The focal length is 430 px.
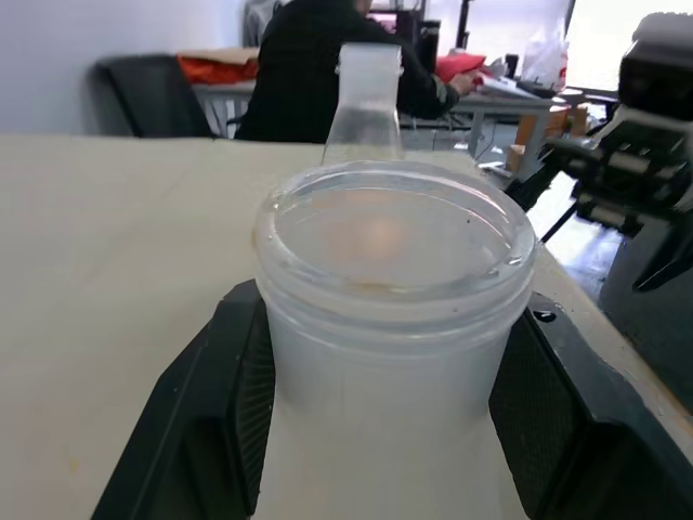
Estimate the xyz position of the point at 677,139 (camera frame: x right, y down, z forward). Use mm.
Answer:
(175, -65, 223)

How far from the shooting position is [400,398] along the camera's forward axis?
0.237 ft

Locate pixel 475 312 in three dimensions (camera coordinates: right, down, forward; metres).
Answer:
(0.020, 0.008, 0.066)

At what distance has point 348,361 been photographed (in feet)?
0.224

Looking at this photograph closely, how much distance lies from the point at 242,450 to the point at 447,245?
52 mm

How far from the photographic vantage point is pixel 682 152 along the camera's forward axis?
0.223m

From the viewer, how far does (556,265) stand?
0.369 meters

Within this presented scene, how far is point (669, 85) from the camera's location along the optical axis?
0.216m

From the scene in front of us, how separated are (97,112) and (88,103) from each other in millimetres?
34

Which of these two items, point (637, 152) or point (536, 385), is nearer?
point (536, 385)

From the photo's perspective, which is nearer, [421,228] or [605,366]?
[605,366]

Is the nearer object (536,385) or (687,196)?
(536,385)

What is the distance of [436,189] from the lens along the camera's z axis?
0.094 metres

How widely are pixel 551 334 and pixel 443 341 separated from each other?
0.062 ft

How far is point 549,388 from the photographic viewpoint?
6.4 cm

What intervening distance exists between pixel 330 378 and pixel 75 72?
1049mm

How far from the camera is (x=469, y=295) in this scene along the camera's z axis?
0.064 metres

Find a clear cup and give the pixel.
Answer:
(395, 326)
